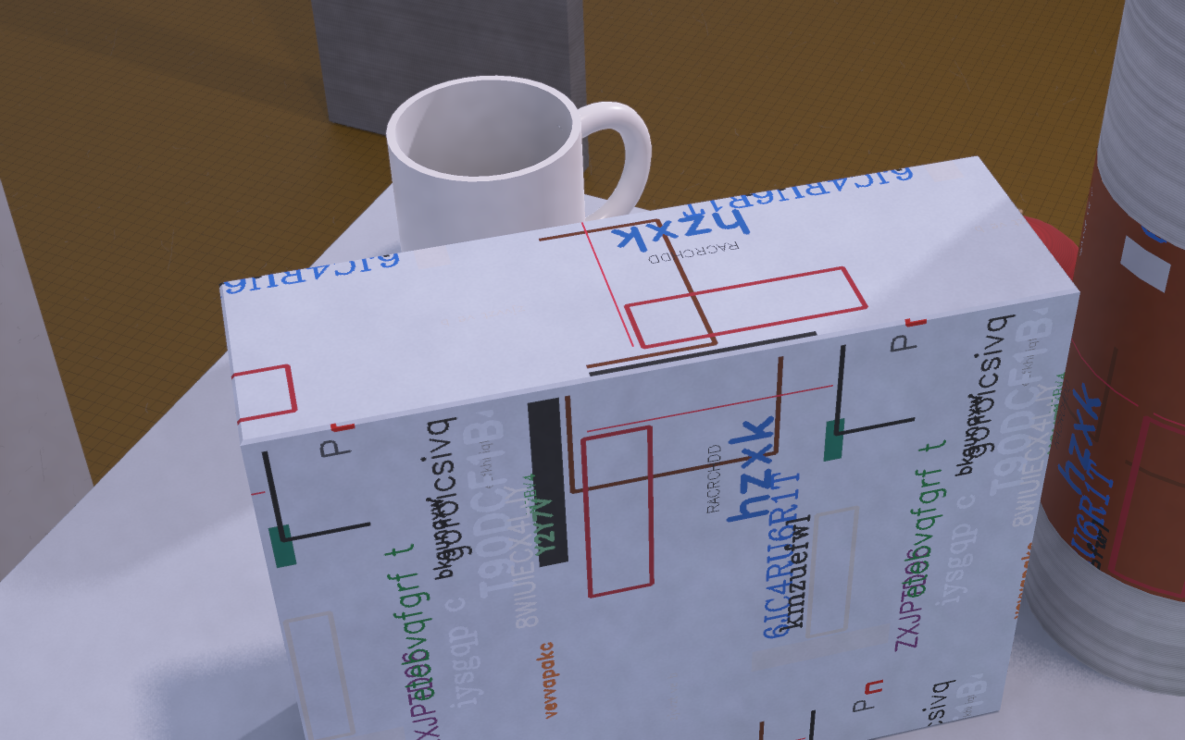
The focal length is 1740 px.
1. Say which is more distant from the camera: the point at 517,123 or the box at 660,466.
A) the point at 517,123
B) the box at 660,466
A
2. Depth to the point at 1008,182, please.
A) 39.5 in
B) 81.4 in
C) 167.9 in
B
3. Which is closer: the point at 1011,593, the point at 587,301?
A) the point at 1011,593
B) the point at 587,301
B
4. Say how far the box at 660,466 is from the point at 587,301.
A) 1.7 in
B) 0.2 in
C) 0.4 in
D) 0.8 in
A
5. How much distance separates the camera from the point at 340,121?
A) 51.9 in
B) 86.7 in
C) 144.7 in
B
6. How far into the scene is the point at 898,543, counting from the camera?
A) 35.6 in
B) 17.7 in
B
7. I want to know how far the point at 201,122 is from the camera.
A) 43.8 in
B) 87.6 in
B
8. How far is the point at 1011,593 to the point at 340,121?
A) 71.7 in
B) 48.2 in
A
